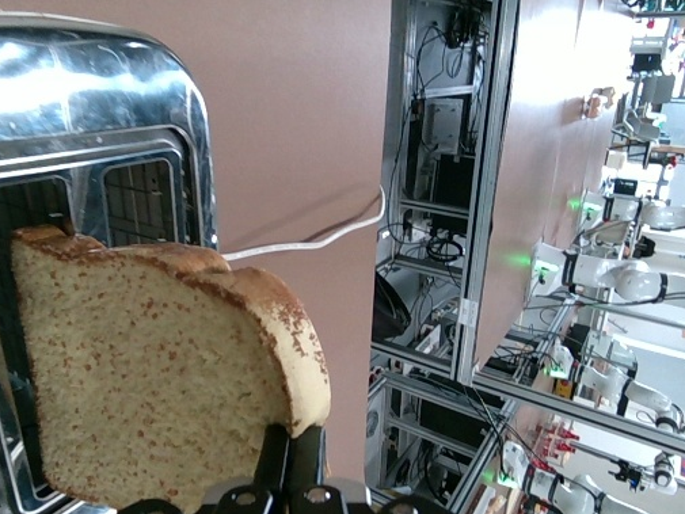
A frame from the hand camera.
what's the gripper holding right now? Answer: a slice of bread
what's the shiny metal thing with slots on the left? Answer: a toaster
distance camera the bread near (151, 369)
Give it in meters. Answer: 0.178 m
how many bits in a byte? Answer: 8
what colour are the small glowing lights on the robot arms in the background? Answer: green
